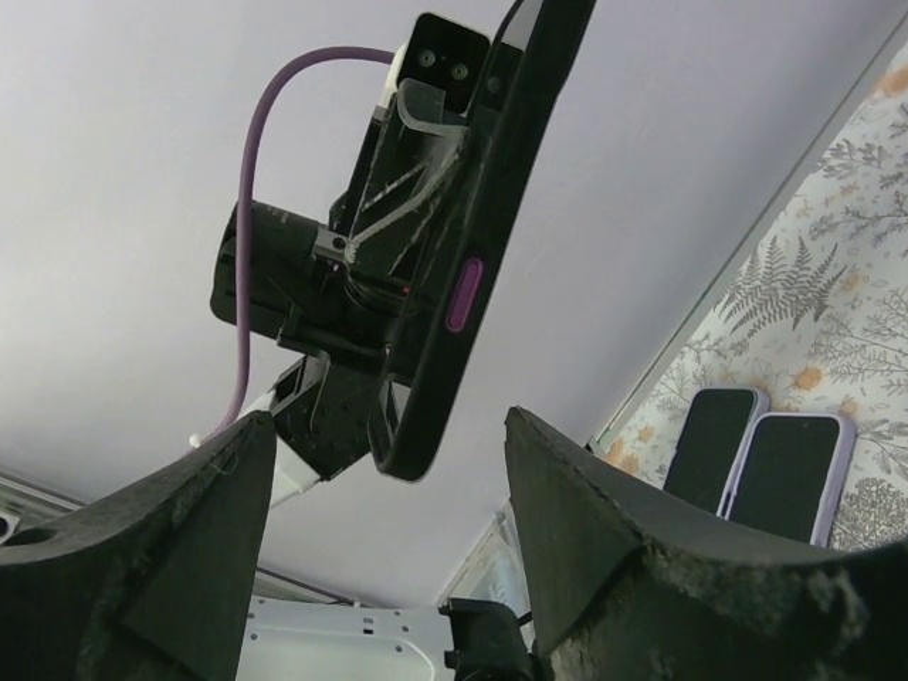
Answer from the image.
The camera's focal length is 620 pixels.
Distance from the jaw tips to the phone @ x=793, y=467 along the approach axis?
12.9 centimeters from the fingertips.
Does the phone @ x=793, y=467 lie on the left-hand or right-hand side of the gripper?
Right.
